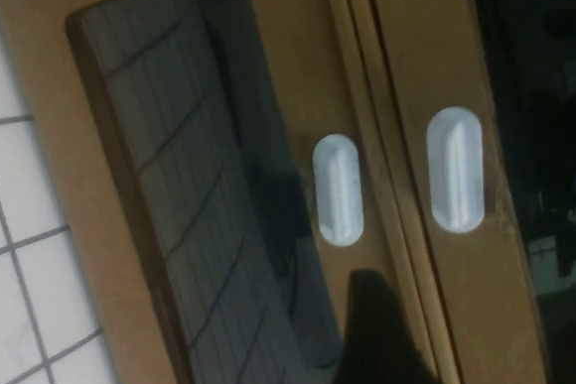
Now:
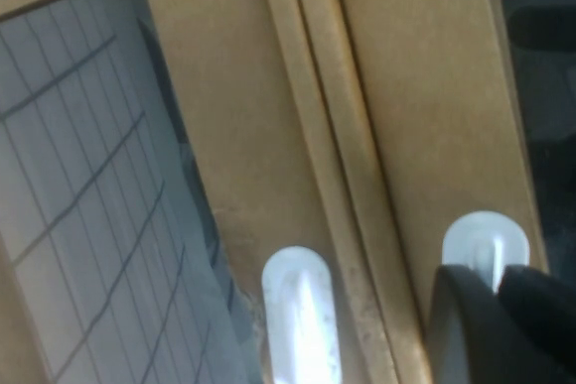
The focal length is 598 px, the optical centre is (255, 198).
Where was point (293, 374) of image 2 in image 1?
[332, 221]
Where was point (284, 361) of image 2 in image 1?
[326, 210]
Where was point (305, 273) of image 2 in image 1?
[341, 151]
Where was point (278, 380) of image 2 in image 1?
[322, 227]
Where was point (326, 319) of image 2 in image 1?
[354, 182]
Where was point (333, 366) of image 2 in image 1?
[358, 215]
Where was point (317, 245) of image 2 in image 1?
[349, 132]
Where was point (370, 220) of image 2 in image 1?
[384, 114]
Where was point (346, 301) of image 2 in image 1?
[367, 170]
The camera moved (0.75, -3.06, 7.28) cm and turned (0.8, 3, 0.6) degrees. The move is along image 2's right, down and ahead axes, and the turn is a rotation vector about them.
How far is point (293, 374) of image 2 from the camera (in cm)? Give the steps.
Match in image 1: (332, 221)
Lens distortion: small
Corrected for the turn = (332, 221) rotated by (-0.8, -3, -0.6) degrees = (301, 229)
Parallax in y = 229 − 374 = -145 px
Pixels from centre = 229 − 198 = 31 px
Depth = (focal length × move down − pixels from centre × move ahead) ÷ parallax = (598 × (-3.06) − 31 × 7.28) ÷ (-145) = (-1829.88 − 225.68) ÷ (-145) = -2055.56 ÷ (-145) = 14.2 cm
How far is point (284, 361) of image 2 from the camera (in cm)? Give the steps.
Match in image 1: (326, 210)
Lens distortion: small
Corrected for the turn = (326, 210) rotated by (-0.8, -3, -0.6) degrees = (295, 218)
Parallax in y = 218 − 361 = -143 px
Pixels from centre = 218 − 198 = 20 px
Depth = (focal length × move down − pixels from centre × move ahead) ÷ parallax = (598 × (-3.06) − 20 × 7.28) ÷ (-143) = (-1829.88 − 145.6) ÷ (-143) = -1975.48 ÷ (-143) = 13.8 cm
